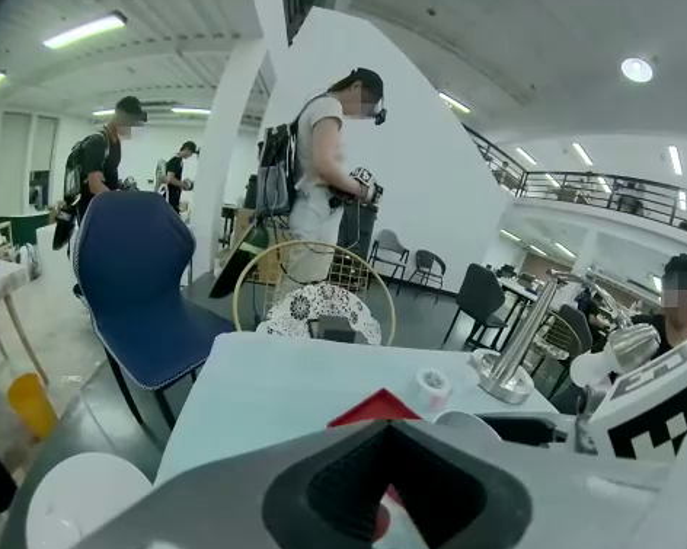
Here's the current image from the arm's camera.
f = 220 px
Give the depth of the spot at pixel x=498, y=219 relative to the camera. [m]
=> roughly 3.16 m
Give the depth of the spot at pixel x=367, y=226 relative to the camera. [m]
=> roughly 2.34 m
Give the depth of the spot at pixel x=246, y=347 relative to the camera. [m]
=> roughly 0.31 m
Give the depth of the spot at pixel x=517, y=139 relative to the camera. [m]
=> roughly 3.81 m
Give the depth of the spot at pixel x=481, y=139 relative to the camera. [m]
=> roughly 3.92 m
